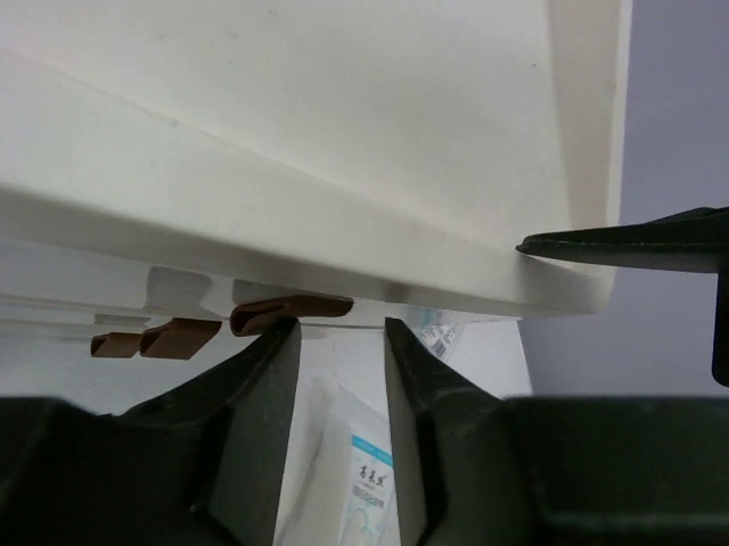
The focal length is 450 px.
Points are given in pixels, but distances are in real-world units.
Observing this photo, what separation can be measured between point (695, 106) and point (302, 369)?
556mm

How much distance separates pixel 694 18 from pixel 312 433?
630 mm

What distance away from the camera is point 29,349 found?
249mm

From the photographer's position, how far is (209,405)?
7.6cm

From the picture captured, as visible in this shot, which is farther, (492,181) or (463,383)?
(492,181)

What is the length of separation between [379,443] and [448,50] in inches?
12.38

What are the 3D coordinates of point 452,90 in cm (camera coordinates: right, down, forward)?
(3.7, -7.1, 17.0)

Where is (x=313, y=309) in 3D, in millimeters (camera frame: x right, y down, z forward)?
(-13, 10, 134)

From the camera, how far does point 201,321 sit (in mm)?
176

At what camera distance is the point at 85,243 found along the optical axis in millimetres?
76

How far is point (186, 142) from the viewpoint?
0.08 meters

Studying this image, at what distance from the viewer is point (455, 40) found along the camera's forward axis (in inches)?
6.82

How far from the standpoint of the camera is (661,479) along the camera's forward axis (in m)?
0.03

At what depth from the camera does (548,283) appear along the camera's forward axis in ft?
0.52

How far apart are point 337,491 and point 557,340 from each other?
0.49 metres

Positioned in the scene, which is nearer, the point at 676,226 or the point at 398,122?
the point at 676,226

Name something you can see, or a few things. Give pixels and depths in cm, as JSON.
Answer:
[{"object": "brown drawer handle", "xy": [291, 309], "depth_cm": 13.2}]

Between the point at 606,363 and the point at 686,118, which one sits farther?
the point at 606,363
